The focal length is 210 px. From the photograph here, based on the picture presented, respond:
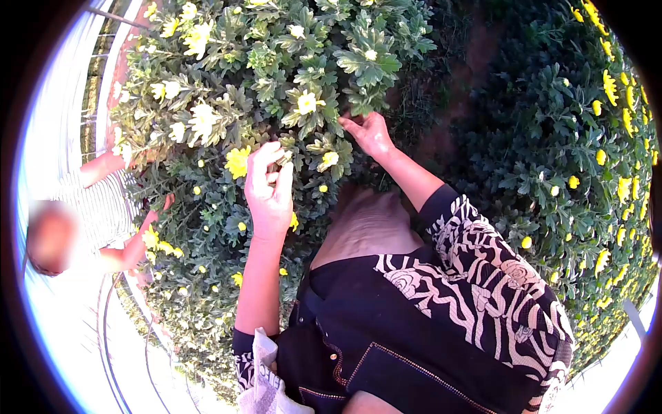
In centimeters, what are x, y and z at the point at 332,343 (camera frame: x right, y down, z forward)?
(-1.3, 16.8, 23.8)

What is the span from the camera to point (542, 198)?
10.15 inches

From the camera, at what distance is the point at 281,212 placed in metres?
0.30

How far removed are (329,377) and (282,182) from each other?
0.892ft

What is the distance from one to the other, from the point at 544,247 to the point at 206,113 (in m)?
0.74

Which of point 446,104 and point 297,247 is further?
point 446,104

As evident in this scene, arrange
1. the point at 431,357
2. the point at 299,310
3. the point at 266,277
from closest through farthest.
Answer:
the point at 431,357 < the point at 266,277 < the point at 299,310

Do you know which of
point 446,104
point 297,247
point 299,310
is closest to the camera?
point 299,310

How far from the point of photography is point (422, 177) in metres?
0.37

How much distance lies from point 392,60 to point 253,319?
463 mm

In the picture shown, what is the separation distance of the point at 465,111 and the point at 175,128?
110.8 centimetres

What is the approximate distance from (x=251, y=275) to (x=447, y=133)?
1.04 metres

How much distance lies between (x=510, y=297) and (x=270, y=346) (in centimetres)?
31.3

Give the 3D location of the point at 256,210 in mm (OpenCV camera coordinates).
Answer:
(-123, -3, 288)

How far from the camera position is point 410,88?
939 mm

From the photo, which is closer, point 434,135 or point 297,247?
point 297,247

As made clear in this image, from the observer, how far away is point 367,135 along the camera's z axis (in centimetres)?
39.7

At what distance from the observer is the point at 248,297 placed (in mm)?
291

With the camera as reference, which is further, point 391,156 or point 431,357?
point 391,156

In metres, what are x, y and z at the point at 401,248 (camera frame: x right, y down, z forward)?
(0.110, 0.066, 0.384)

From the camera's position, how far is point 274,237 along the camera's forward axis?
305 millimetres

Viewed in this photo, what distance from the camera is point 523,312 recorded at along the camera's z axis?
118mm

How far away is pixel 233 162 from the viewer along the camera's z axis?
38.3 centimetres
